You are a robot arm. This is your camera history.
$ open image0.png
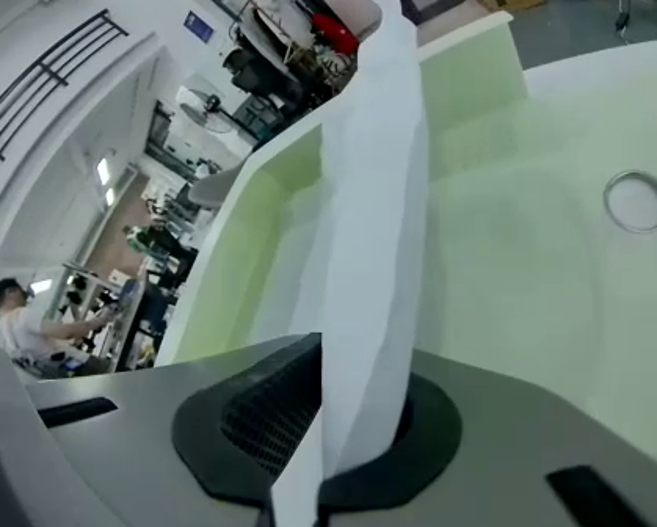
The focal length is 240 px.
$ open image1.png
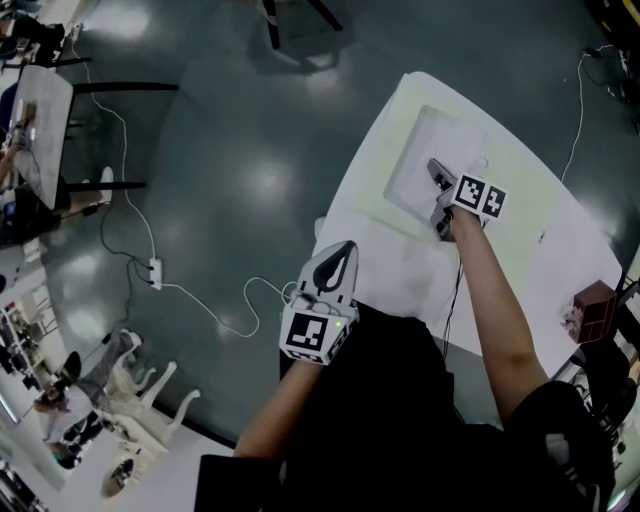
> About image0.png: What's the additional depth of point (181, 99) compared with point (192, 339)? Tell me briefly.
264 cm farther.
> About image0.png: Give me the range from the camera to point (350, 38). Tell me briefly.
Around 186 cm.
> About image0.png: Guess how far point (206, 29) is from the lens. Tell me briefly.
Looks like 193 cm.
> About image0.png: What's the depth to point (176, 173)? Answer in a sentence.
The camera is 510 cm from point (176, 173).
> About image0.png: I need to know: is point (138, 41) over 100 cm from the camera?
Yep.
